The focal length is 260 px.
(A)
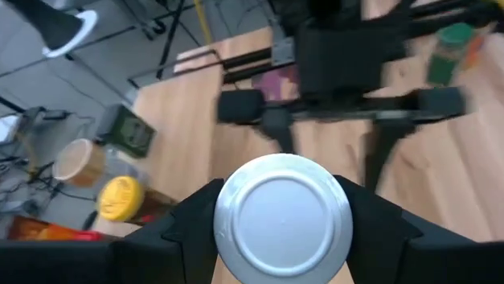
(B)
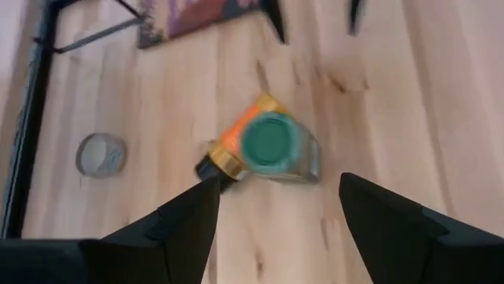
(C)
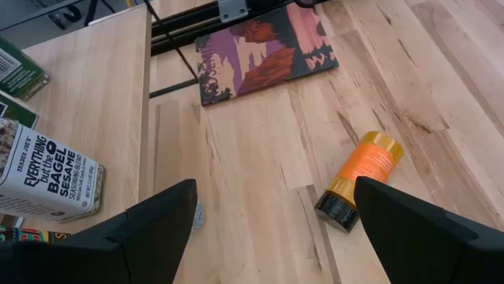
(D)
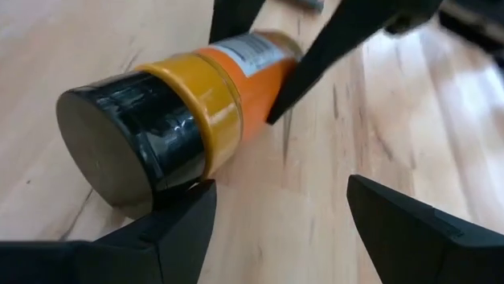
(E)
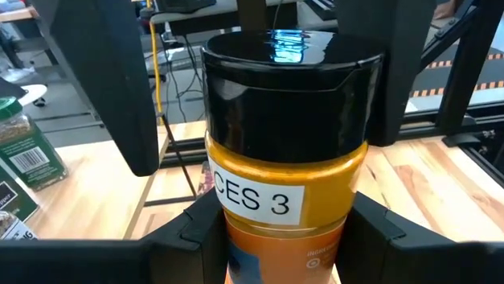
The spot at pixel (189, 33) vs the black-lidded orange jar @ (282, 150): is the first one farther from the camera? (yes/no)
yes
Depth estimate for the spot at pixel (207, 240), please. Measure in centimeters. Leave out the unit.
6.2
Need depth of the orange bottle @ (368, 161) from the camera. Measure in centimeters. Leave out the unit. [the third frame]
27.1
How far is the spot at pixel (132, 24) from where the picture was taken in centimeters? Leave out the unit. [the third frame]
30.9
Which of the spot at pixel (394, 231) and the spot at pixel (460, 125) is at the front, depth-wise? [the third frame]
spot at pixel (394, 231)
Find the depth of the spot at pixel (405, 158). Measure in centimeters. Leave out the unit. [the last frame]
48.3
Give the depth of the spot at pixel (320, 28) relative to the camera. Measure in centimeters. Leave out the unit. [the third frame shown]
41.3
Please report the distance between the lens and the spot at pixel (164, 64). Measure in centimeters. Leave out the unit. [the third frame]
48.5
